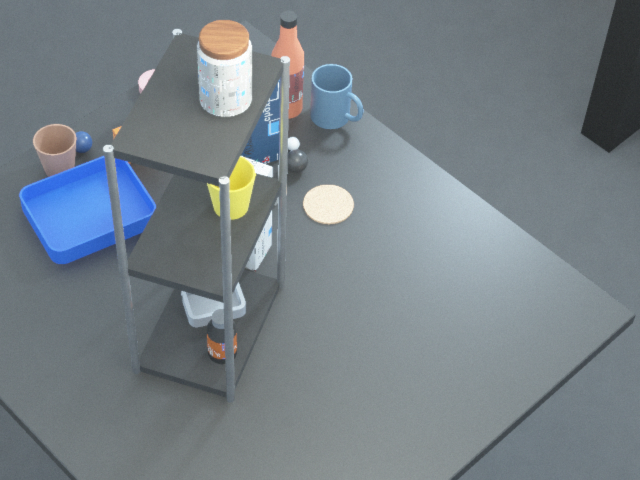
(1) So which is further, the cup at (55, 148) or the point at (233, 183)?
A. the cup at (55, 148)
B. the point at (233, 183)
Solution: A. the cup at (55, 148)
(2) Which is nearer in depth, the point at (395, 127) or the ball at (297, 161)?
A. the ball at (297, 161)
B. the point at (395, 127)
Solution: A. the ball at (297, 161)
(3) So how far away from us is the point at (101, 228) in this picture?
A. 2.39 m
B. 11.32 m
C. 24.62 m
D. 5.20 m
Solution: A. 2.39 m
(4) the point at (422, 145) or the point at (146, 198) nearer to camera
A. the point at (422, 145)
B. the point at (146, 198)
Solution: B. the point at (146, 198)
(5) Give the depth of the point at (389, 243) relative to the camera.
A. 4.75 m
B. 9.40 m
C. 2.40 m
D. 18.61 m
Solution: C. 2.40 m
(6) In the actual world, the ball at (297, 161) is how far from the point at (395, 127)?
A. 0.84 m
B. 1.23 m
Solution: B. 1.23 m
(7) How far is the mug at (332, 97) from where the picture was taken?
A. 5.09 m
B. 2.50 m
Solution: B. 2.50 m
